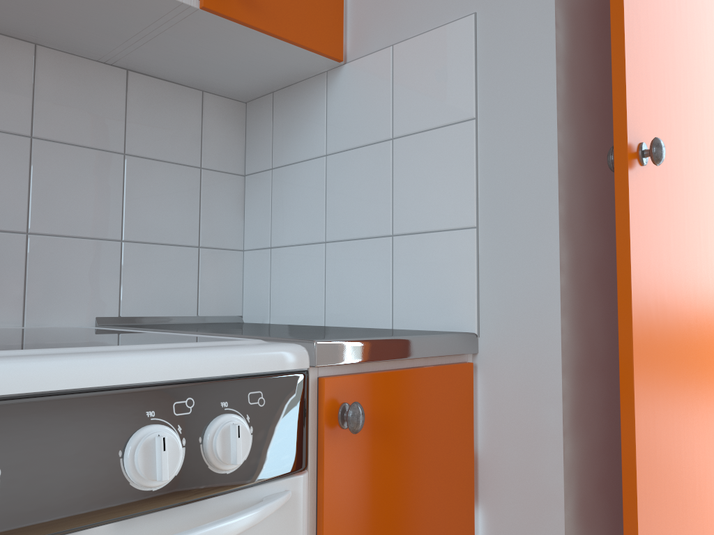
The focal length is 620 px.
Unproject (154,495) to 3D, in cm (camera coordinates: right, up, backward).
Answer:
(-18, -23, -60)

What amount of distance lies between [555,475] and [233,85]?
1049 mm

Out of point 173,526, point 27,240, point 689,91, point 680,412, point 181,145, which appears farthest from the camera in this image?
point 181,145

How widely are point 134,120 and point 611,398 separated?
1088 mm

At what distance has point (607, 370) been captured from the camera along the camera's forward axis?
103cm

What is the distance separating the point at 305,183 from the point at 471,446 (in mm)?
659

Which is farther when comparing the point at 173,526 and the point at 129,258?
the point at 129,258

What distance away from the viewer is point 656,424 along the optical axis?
2.84 feet

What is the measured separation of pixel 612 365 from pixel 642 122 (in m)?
0.41

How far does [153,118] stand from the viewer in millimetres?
1370

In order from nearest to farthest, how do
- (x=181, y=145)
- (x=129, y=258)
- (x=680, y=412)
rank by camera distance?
(x=680, y=412), (x=129, y=258), (x=181, y=145)

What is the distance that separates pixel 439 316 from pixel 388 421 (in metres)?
0.27

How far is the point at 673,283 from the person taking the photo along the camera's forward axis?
36.4 inches

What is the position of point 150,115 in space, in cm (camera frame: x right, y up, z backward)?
(-41, 32, -136)

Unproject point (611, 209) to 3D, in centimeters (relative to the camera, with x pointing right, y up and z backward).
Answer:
(48, 9, -108)

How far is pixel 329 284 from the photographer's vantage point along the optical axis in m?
1.29

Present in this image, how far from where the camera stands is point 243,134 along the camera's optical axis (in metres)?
1.54

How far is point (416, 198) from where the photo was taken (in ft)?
3.71

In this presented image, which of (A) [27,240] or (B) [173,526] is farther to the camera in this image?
(A) [27,240]

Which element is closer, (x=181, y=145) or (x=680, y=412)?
(x=680, y=412)

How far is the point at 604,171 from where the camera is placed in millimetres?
1063

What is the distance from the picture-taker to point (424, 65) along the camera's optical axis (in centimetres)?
114

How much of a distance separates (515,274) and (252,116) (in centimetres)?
82
